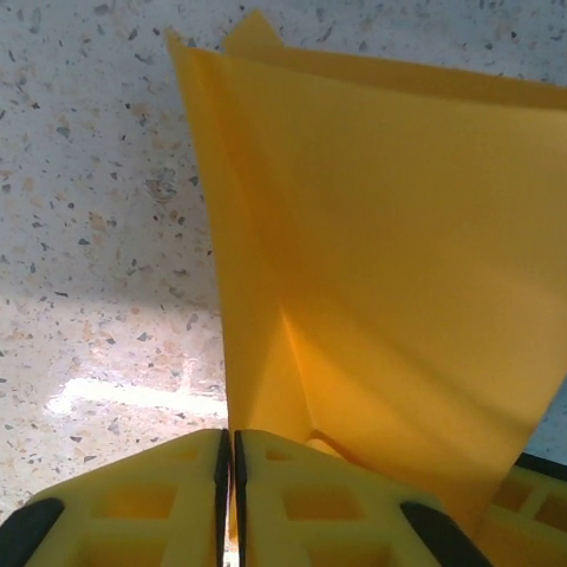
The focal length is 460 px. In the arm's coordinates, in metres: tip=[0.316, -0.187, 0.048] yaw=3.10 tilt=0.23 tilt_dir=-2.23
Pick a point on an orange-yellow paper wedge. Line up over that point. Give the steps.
Orange-yellow paper wedge: at (408, 212)
Spot straight below the gripper: (216, 377)
Offset right in the picture ≈ 0.049 m
Offset up in the picture ≈ 0.043 m
Picture right, in the arm's axes = (cos(yaw), sin(yaw)) = (cos(3.10), sin(3.10)) = (-0.999, 0.042)
Picture up, in the arm's axes = (-sin(yaw), cos(yaw)) = (-0.042, -0.999)
Move = offset right × picture right + offset up × picture up = 0.049 × (-0.999, 0.042) + 0.043 × (-0.042, -0.999) = (-0.051, -0.041) m
Goal = tip + move = (0.316, -0.187) + (-0.051, -0.041) = (0.265, -0.228) m
Length of the move = √((-0.051)² + (-0.041)²) = 0.065 m
Lined up to begin with (within 0.02 m)? 0.065 ≥ 0.02, so no
